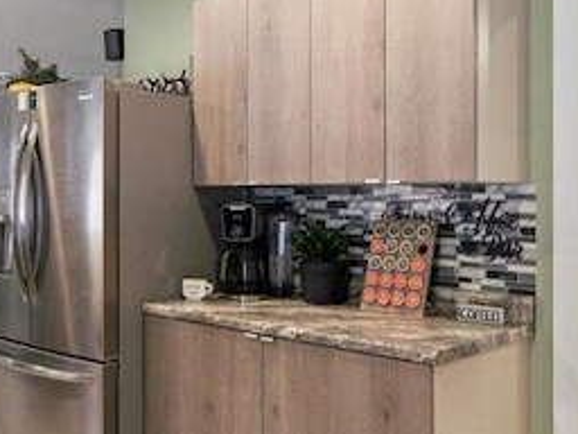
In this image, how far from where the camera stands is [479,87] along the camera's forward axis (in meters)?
2.28

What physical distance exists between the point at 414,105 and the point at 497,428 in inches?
40.9

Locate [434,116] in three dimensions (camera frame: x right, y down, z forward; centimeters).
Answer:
(45, -31, 235)

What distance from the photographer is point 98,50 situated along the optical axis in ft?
18.1

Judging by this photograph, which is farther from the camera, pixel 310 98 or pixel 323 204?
pixel 323 204

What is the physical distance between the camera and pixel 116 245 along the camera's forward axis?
278cm

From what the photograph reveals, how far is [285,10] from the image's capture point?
107 inches

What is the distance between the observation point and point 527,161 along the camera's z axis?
252 cm

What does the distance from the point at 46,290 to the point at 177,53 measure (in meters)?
1.40

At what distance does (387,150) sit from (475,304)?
0.63 m

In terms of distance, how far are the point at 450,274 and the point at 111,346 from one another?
1.29 m

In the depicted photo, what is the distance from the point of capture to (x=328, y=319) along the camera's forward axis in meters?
2.55

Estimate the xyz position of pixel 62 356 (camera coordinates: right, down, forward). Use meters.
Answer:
(-0.91, 0.55, 2.90)

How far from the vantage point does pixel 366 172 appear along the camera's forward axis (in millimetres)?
2512

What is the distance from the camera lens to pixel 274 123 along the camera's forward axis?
9.09ft

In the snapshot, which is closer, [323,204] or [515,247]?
[515,247]

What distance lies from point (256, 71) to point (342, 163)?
1.79 feet

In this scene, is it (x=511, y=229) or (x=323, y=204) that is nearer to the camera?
(x=511, y=229)

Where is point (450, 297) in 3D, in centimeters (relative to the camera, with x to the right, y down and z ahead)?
(57, 28, 272)

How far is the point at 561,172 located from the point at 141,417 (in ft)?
5.82

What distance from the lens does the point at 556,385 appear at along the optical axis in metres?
2.50
